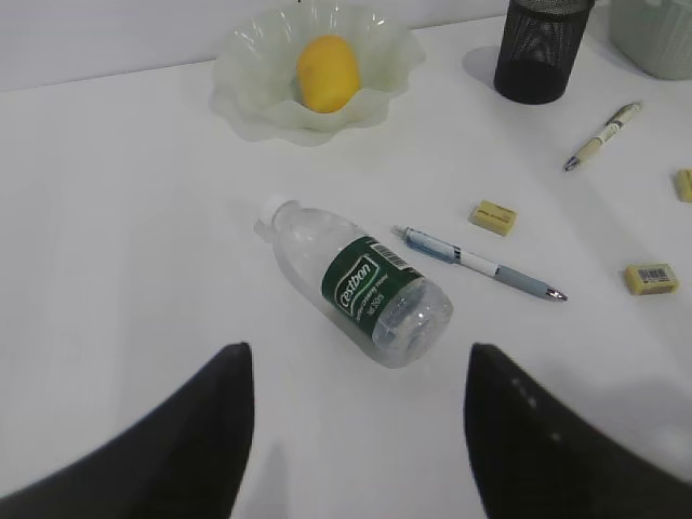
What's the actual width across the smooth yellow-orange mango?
Approximately 63 mm
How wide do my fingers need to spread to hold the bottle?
Approximately 56 mm
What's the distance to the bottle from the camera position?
Approximately 353 mm
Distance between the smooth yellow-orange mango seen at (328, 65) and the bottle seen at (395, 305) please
Approximately 292 mm
